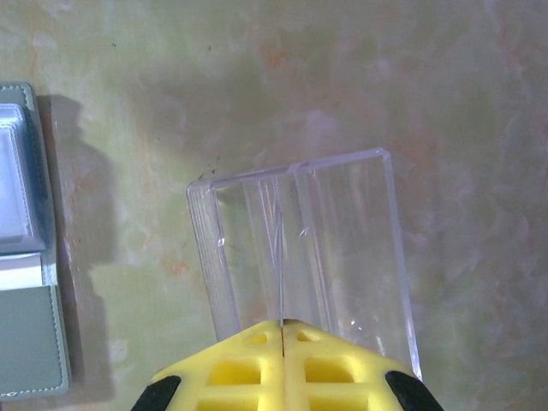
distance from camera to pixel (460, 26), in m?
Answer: 0.180 meters.
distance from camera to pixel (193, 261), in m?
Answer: 0.179 meters.
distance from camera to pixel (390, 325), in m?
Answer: 0.189 meters.
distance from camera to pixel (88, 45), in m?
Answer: 0.166 meters.
